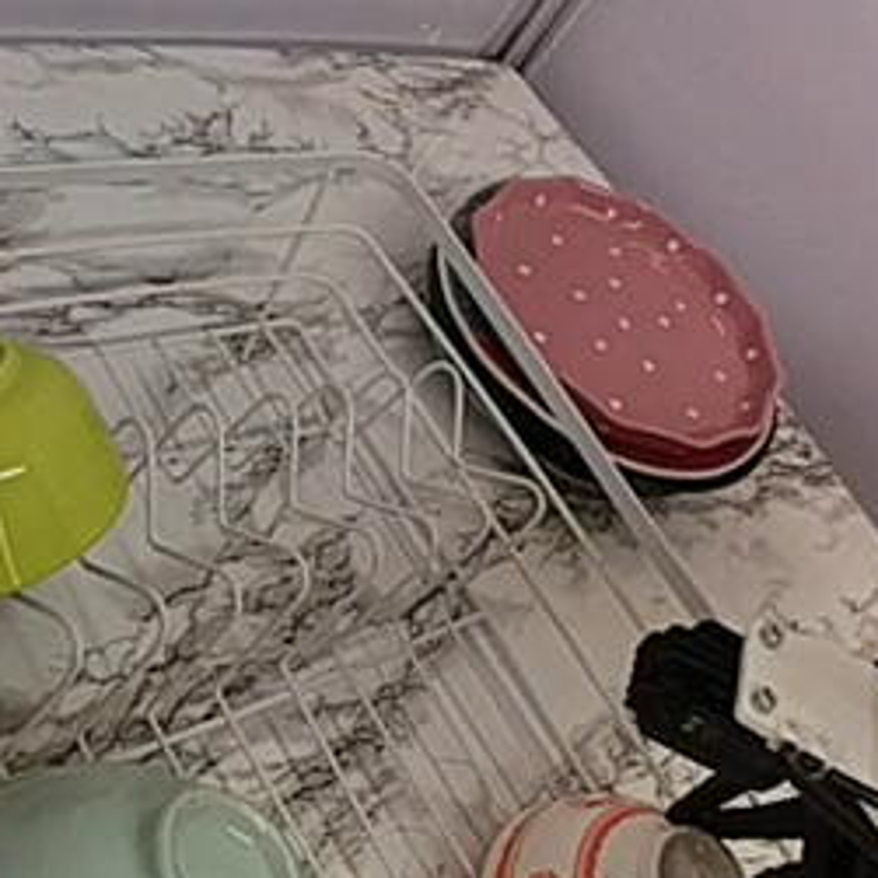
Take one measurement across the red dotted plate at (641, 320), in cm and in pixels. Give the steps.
True span ≈ 18.9 cm
Edges: (530, 180), (733, 439)
Apparent span = √((733 − 530)² + (439 − 180)²) = 329 px
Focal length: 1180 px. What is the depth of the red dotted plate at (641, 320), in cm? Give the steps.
Depth = focal length × true span ÷ apparent span = 1180 × 18.9 ÷ 329 = 67.8 cm
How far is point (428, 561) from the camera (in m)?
0.546
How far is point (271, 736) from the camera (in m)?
0.446
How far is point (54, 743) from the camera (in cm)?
40.0
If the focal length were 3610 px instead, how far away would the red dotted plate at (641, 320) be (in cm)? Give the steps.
Depth = focal length × true span ÷ apparent span = 3610 × 18.9 ÷ 329 = 207.4 cm
